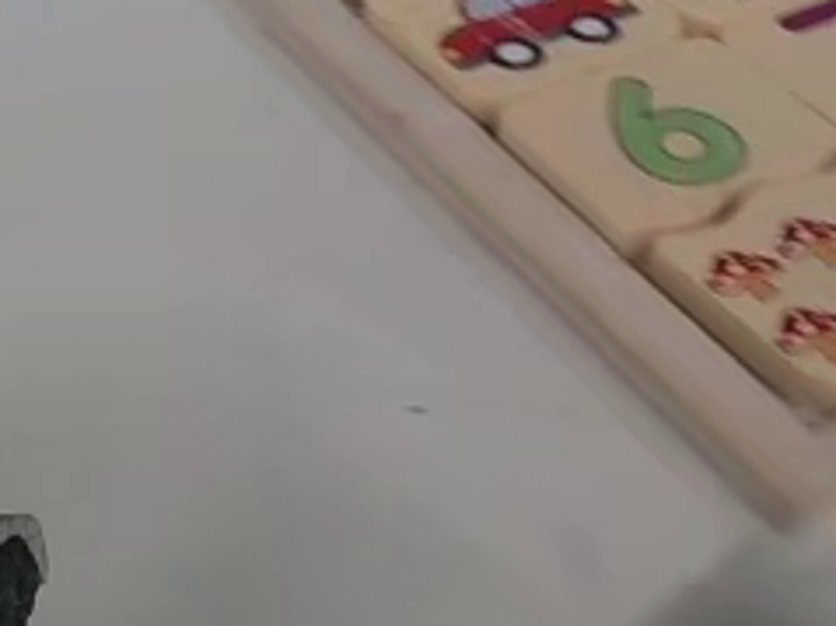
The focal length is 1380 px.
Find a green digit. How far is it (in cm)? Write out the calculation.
Position in the image: (652, 134)
Endpoints: (611, 110), (736, 173)
Span in the image = √((736 - 611)² + (173 - 110)²) = 140 px
Actual span ≈ 1.7 cm
Distance from the camera = focal length · actual span / span in the image = 1380 · 1.7 / 140 = 16.8 cm
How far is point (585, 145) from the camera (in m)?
0.162
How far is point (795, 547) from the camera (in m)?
0.130
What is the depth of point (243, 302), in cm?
14.7
